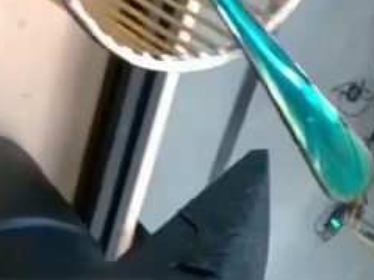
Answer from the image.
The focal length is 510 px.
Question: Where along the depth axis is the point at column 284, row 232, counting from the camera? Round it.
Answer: Around 2.2 m.

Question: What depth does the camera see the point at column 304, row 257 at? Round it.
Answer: Around 2.5 m.

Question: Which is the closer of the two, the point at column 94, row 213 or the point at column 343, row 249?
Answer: The point at column 94, row 213.

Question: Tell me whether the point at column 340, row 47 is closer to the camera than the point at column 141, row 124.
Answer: Nope.

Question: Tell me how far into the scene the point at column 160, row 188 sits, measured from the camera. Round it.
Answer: Around 1.6 m.

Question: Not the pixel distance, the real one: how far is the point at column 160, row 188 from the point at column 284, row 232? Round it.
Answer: Around 0.9 m.

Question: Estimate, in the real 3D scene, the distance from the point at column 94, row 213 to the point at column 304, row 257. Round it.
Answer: Around 2.4 m.

